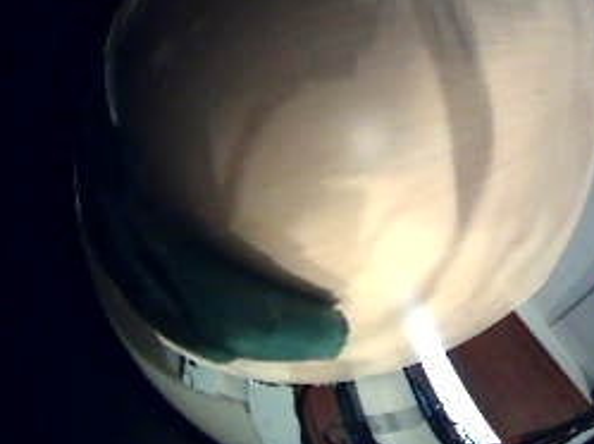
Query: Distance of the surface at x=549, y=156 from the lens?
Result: around 1.8 centimeters
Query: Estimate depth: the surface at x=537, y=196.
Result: around 3.0 centimeters
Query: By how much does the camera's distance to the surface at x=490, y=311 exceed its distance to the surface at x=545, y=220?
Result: around 7.1 centimeters
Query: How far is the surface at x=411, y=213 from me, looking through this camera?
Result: around 4.5 centimeters
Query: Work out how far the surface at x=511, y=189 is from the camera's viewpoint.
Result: around 3.2 centimeters
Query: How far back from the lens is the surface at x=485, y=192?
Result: around 3.6 centimeters
